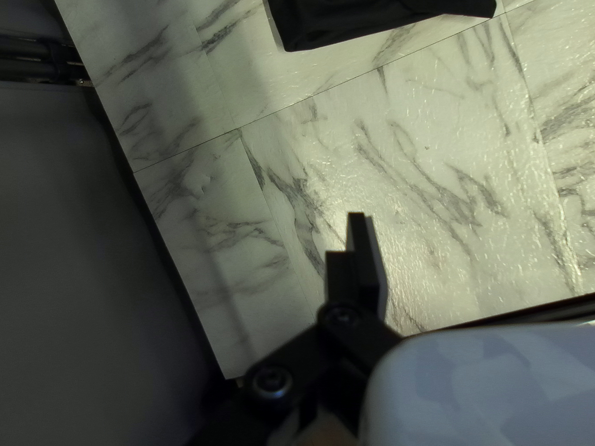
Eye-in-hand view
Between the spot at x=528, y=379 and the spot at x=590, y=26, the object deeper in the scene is the spot at x=590, y=26.
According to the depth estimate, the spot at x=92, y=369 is 465 mm from the camera.
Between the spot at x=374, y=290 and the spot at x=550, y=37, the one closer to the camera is the spot at x=374, y=290.
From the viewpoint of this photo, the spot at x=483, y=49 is 445 mm away.
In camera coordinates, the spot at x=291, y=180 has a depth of 530 mm.
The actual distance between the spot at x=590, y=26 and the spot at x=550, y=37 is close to 35 mm.
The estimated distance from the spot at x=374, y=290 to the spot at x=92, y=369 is 449 mm.
